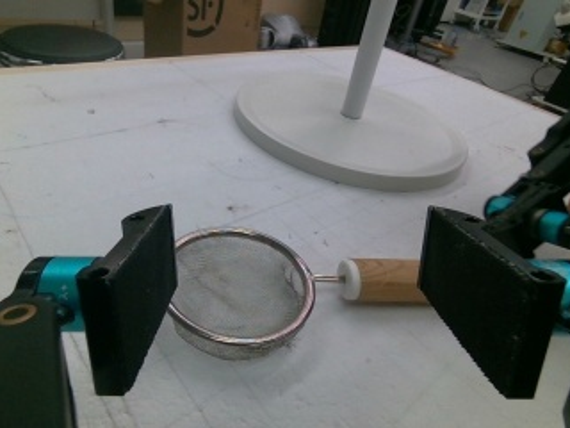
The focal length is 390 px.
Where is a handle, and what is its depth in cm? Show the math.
Pixel: (378, 279)
Edges: (382, 302), (383, 260)
Apparent size = √((383 - 382)² + (302 - 260)²) = 42 px
True size ≈ 2.0 cm
Depth = focal length · true size / apparent size = 390 · 2.0 / 42 = 18.6 cm
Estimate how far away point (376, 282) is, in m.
0.183
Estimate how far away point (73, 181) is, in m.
0.231
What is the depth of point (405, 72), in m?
0.545
